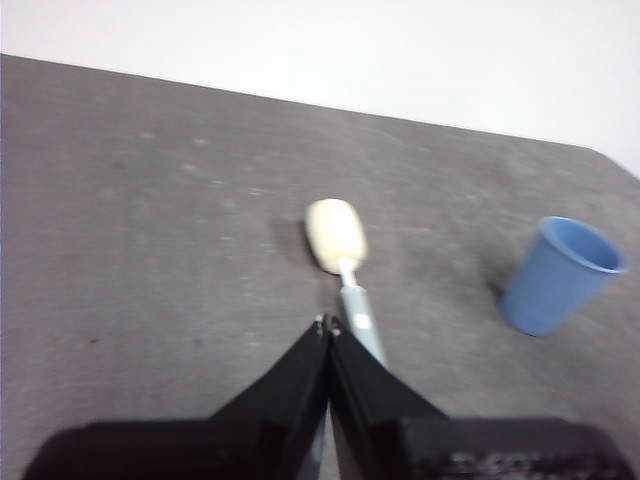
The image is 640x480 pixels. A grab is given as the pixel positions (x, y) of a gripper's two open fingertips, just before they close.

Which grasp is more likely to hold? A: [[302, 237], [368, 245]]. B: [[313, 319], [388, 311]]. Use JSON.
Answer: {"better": "A", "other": "off_balance"}

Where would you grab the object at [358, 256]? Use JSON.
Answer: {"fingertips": [[301, 251], [372, 239]]}

